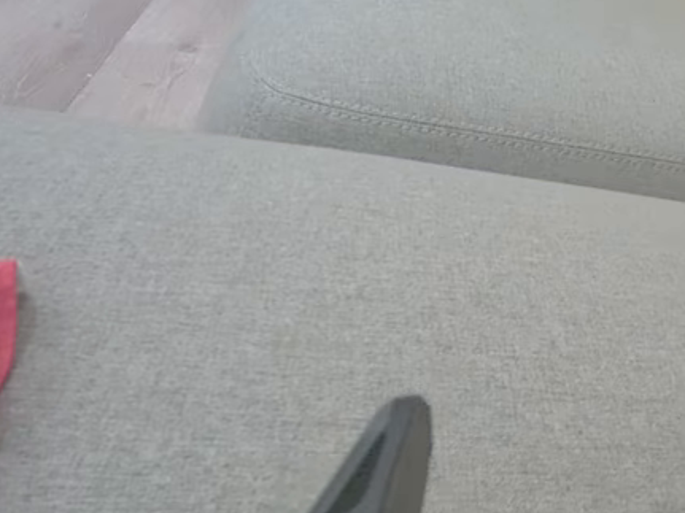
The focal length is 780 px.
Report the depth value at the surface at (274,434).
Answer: I'd estimate 21.7 cm.
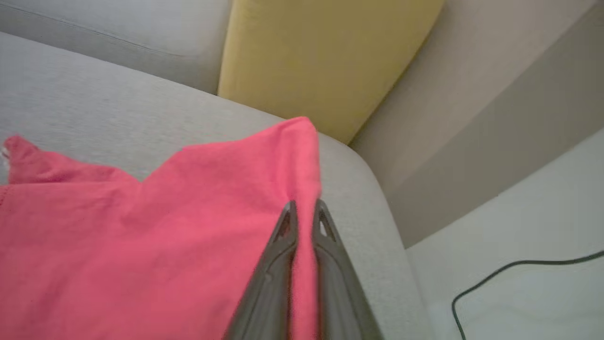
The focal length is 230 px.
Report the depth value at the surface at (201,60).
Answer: I'd estimate 46.2 cm.
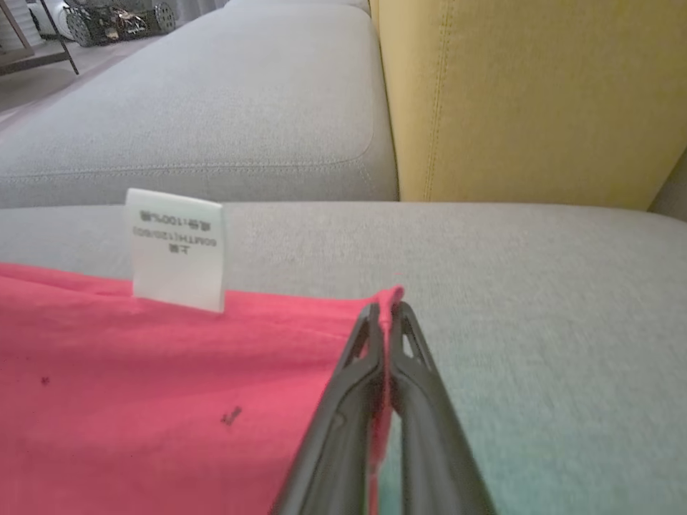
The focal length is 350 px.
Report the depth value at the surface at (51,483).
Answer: I'd estimate 13.7 cm.
